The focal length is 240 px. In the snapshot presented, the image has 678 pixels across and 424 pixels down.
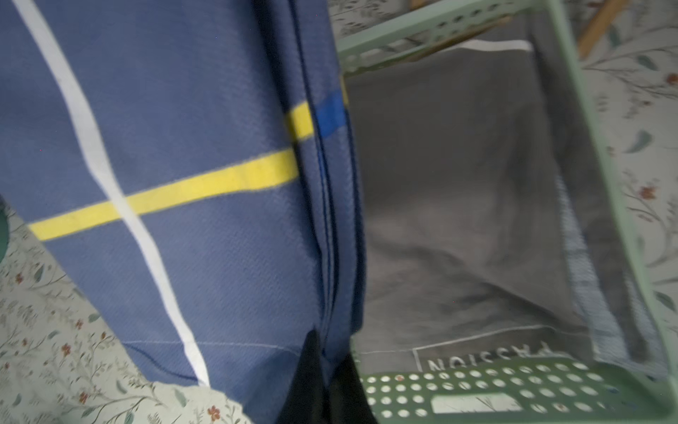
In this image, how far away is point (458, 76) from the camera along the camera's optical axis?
0.679ft

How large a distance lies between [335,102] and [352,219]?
1.23 inches

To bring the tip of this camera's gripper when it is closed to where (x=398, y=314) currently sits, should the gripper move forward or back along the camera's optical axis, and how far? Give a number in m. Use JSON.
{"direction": "forward", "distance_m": 0.108}

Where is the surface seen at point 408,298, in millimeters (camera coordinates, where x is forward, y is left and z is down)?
(201, -67, 71)

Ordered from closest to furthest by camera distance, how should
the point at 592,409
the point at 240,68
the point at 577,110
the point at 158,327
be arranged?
the point at 240,68 → the point at 158,327 → the point at 592,409 → the point at 577,110

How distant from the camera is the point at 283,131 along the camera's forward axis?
70 mm

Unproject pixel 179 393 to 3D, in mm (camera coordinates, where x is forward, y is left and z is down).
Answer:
(338, 214, 246)

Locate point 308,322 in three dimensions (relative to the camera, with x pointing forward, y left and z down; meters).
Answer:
(0.089, 0.008, 0.040)

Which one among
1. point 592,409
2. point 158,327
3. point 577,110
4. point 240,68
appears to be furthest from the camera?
point 577,110

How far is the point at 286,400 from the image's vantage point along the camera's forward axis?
2.42 inches

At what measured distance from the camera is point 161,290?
12.1cm

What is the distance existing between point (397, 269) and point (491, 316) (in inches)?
3.13

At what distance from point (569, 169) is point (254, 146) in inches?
9.53

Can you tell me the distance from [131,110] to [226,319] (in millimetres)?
88

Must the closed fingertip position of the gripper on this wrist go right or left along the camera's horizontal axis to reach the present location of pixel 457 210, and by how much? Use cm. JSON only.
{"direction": "right", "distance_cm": 10.3}

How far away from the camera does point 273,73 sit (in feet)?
0.22

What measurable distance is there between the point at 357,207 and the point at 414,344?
18.4 centimetres

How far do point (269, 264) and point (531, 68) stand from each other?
9.91 inches

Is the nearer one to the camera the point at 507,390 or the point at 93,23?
the point at 93,23

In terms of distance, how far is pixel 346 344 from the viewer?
7.9cm

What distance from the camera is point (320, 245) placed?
0.08m

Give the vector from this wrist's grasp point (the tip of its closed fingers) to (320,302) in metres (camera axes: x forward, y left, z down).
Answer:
(-0.012, 0.004, -0.020)

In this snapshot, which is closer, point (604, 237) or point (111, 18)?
point (111, 18)

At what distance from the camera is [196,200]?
8.9 centimetres

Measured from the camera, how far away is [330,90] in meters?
0.06

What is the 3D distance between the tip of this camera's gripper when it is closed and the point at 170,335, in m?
0.10

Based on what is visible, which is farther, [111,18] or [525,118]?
[525,118]
